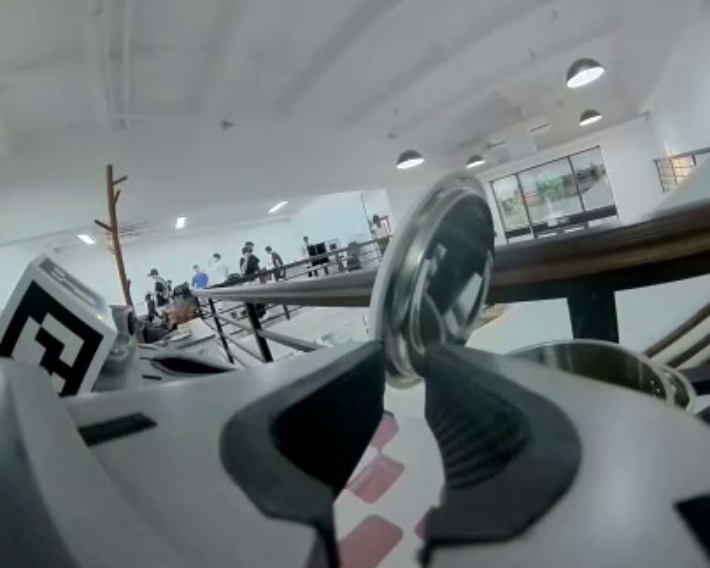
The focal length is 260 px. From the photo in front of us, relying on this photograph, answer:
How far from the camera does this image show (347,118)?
4.16 metres

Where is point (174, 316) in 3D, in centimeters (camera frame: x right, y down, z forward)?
(-152.2, 33.1, 214.9)

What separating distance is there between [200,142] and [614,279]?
4802 mm

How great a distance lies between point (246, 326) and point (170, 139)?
361.0 centimetres

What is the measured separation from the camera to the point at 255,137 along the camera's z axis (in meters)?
3.91

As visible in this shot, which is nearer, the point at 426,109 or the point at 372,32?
the point at 372,32

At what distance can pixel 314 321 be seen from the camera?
467.0cm

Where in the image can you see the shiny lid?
(433, 265)

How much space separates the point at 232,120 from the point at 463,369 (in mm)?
4756

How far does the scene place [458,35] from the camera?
228.2cm

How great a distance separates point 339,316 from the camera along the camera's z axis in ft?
15.71

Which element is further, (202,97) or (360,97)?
(360,97)

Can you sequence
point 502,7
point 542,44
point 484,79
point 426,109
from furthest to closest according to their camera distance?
point 426,109, point 484,79, point 542,44, point 502,7

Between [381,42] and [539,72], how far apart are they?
2.92m

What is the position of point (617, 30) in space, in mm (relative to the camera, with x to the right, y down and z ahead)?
(3821, -3547, 1468)

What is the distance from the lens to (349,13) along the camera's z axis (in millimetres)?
1978

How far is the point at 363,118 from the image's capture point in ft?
13.88

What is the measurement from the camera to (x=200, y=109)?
3.18 metres
